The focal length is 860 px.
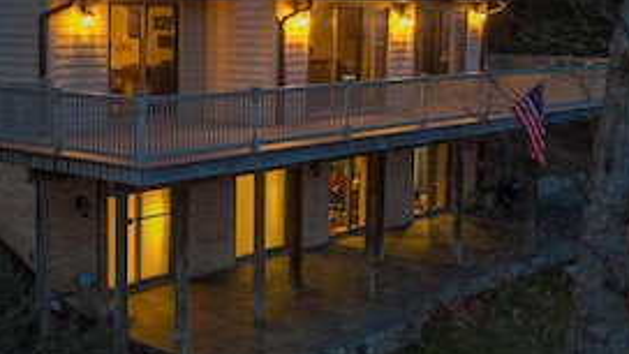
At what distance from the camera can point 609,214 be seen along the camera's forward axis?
8117 millimetres

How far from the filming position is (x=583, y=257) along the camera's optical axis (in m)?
8.28

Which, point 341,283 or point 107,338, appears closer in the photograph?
point 107,338

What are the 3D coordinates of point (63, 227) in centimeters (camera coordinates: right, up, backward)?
(-405, -83, -1354)

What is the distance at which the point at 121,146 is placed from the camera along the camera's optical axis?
35.2ft

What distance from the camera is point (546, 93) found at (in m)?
19.6

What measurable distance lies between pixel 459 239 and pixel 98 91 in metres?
8.48

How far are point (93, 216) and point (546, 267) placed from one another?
10.7 metres

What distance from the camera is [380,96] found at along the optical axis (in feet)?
48.5

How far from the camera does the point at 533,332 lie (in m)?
16.2

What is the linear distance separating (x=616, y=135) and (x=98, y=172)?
19.8 feet

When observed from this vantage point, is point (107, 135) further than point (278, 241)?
No

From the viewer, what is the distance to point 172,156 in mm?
10888

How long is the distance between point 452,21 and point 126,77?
363 inches

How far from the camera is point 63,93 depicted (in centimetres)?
1098

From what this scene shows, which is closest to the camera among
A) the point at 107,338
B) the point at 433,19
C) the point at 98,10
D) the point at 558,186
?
the point at 107,338

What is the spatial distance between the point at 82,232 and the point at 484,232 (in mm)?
11102

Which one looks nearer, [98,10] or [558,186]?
[98,10]

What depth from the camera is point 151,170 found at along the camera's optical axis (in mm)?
10548

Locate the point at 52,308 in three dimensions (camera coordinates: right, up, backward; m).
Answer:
(-3.99, -2.02, -12.76)

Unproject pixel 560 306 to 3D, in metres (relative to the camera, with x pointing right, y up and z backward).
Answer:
(4.70, -2.50, -17.89)

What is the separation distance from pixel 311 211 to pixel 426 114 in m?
3.73

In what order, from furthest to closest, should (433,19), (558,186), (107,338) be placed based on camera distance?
(558,186) → (433,19) → (107,338)
